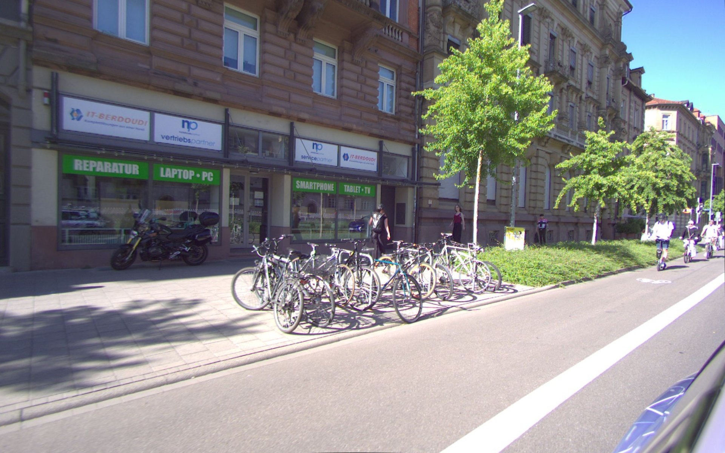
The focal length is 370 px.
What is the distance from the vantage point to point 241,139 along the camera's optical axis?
10671 mm

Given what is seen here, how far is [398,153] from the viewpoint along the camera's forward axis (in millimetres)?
14815

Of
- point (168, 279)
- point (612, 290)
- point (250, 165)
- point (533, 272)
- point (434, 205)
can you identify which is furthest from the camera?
point (434, 205)

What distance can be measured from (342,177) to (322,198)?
13.0 feet

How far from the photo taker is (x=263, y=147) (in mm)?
11673

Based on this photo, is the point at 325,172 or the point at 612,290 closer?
the point at 612,290

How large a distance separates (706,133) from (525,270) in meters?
70.6

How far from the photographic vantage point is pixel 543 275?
9.24m

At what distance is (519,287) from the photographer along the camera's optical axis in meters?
8.37

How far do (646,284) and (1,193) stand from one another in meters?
15.2

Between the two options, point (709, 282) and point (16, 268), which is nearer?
point (16, 268)

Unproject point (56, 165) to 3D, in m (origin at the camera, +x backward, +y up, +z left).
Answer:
(-8.10, 1.19, 6.51)

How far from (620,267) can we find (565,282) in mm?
4751

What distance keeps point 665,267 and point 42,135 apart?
62.8 ft

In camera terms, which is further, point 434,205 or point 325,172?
point 434,205

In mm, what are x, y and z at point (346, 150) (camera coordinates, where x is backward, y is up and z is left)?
(-13066, 2407, 372)

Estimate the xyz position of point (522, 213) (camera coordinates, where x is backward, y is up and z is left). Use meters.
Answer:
(-21.38, 0.49, -9.41)

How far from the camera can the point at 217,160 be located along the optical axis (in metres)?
10.2

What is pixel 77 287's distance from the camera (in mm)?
6491

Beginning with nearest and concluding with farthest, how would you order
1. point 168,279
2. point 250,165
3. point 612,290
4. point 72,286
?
point 72,286 < point 168,279 < point 612,290 < point 250,165

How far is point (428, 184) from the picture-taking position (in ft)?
51.7

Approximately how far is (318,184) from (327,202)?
4.05m

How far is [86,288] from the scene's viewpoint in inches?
253
